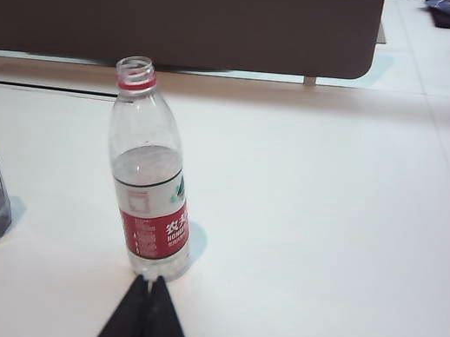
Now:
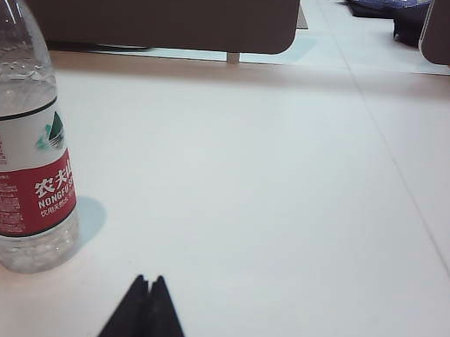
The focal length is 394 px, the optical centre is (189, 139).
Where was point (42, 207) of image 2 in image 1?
[169, 240]
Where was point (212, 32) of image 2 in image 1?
[291, 59]
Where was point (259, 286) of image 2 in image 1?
[330, 311]
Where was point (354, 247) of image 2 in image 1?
[412, 284]
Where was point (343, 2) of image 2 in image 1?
[426, 7]
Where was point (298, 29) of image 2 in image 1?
[377, 45]
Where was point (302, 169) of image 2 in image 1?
[372, 206]
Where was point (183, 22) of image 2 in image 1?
[265, 50]
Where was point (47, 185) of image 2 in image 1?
[173, 225]
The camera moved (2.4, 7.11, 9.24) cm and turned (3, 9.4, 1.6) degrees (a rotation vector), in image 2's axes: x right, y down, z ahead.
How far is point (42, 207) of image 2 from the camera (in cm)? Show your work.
Same point in image 1: (169, 240)
Lens distortion: small
With the camera's turn undone = (169, 240) rotated by (-3, -9.4, -1.6) degrees = (105, 266)
Parallax in x = 105 - 42 = 63 px
Pixels from centre = 105 - 189 = -84 px
Depth = (focal length * move right - pixels from centre * move ahead) / parallax = (394 * 2.4 - (-84) * 9.24) / 63 = (945.6 - (-776.16)) / 63 = 1721.76 / 63 = 27.3 cm
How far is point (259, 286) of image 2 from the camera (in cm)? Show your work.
Same point in image 1: (330, 311)
Lens distortion: small
With the camera's turn undone = (330, 311) rotated by (-3, -9.4, -1.6) degrees = (268, 325)
Parallax in y = 325 - 286 = 39 px
Pixels from centre = 325 - 139 = 186 px
Depth = (focal length * move down - pixels from centre * move ahead) / parallax = (394 * 7.11 - 186 * 9.24) / 39 = (2801.34 - 1718.64) / 39 = 1082.7 / 39 = 27.8 cm
